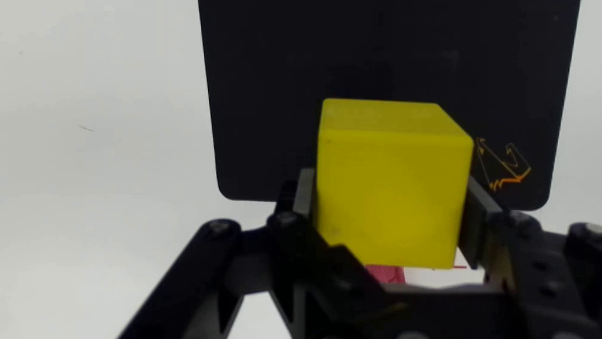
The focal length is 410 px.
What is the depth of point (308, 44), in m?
0.432
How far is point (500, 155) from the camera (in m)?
0.436
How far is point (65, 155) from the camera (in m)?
0.526
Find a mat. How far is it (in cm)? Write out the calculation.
Location: (390, 15)
Edge pixels: (205, 67), (569, 67)
Apparent span = 569 - 205 = 364 px
Actual span ≈ 37.1 cm
Distance from the camera = focal length × actual span / apparent span = 410 × 37.1 / 364 = 41.8 cm
